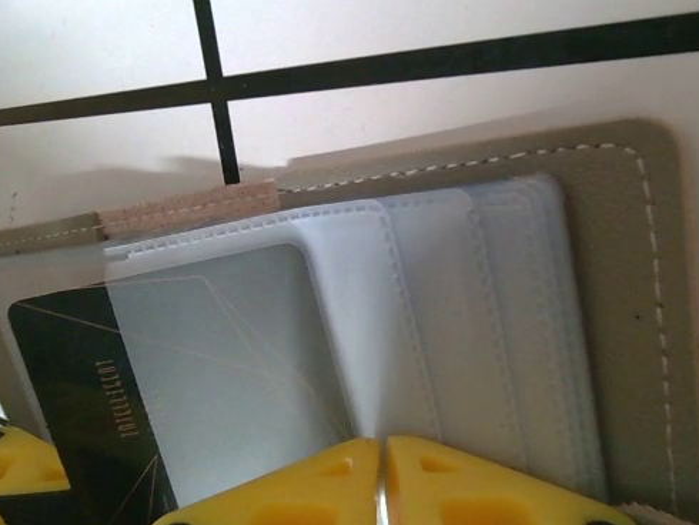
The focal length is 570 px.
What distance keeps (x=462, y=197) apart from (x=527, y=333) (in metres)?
0.02

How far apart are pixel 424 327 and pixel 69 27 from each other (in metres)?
0.09

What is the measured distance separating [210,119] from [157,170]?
0.064 ft

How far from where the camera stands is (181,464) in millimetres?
104

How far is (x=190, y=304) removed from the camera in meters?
0.10

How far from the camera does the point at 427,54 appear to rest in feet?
0.24

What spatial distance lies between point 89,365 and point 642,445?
8.9 centimetres

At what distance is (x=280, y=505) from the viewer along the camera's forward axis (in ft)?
0.23

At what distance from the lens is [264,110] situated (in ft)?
0.30

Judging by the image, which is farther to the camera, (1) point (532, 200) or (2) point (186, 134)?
(2) point (186, 134)

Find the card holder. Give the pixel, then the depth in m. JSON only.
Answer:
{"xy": [634, 335], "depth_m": 0.066}

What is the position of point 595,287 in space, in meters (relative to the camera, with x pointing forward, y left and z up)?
(0.066, -0.030, -0.003)

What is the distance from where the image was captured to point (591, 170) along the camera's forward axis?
0.06 meters

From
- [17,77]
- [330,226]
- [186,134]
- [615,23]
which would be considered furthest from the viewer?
[17,77]

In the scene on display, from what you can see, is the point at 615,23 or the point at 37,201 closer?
the point at 615,23

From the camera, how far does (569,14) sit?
6.1 cm

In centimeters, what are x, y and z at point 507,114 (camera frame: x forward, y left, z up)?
(6.9, -2.0, 1.8)

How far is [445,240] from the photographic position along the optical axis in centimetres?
7.2

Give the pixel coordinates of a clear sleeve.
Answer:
[220,365]
